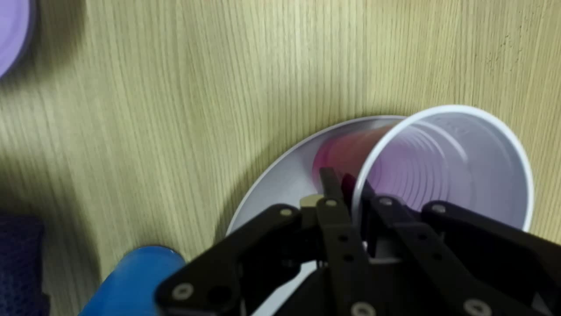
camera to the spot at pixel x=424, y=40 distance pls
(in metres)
0.257 m.
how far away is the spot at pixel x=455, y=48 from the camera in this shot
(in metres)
It's about 0.265 m away.
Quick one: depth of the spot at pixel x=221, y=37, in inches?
Its depth is about 8.9 in.
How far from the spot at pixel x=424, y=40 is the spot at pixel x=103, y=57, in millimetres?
Looks like 238 mm.
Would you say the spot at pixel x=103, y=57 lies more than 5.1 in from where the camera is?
Yes.
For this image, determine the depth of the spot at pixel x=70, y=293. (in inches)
It's 9.8 in away.
